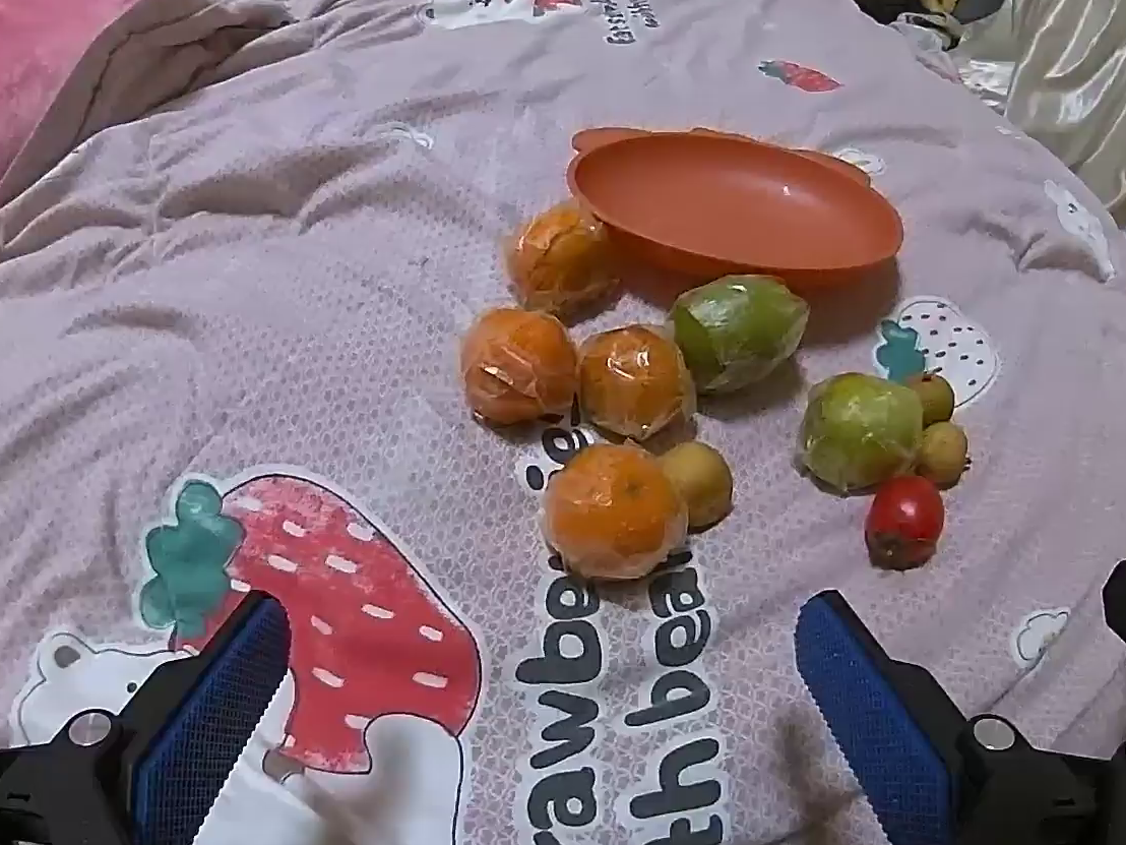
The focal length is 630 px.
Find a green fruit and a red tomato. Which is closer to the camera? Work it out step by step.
Green fruit: pixel (734, 328), depth ~ 20.3 cm
Red tomato: pixel (903, 517), depth ~ 17.8 cm
Compare the depths: 17.8 < 20.3
Closer: red tomato
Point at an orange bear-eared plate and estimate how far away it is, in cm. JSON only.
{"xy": [705, 204], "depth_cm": 28.6}
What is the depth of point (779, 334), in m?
0.206
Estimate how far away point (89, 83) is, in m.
0.270
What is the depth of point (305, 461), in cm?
19.1
